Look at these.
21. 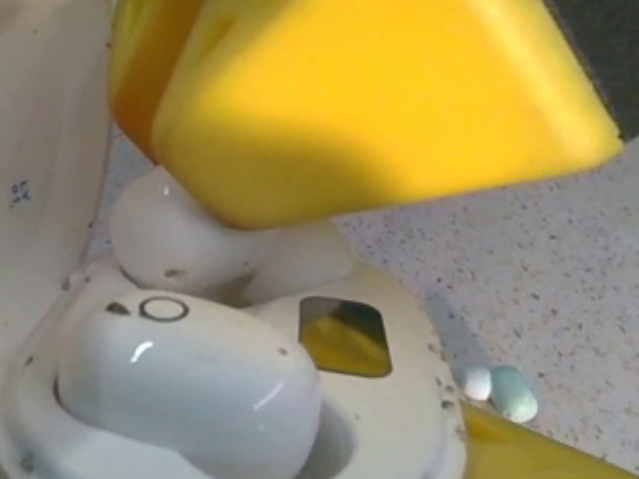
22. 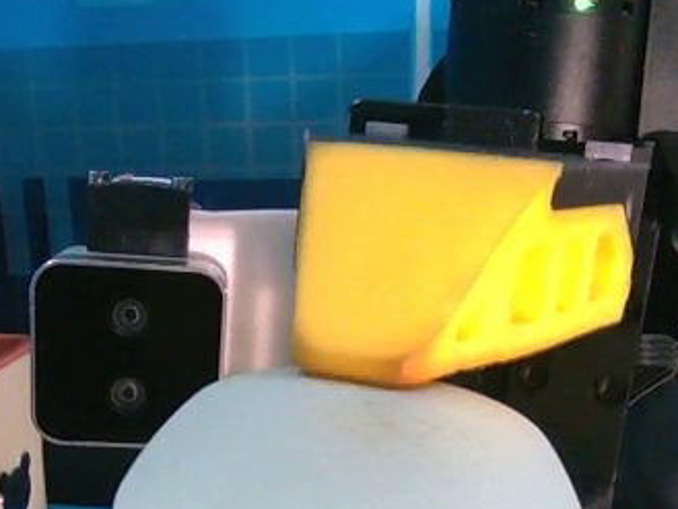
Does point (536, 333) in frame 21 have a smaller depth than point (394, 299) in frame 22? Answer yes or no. no
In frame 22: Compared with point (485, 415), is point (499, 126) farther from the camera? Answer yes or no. yes
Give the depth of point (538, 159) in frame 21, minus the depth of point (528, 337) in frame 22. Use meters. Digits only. -0.033
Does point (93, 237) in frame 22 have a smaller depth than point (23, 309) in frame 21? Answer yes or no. no
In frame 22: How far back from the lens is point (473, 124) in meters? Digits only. 0.160
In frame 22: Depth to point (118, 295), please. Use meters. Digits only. 0.173
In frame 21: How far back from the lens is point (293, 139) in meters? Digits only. 0.072
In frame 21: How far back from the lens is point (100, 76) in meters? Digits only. 0.089
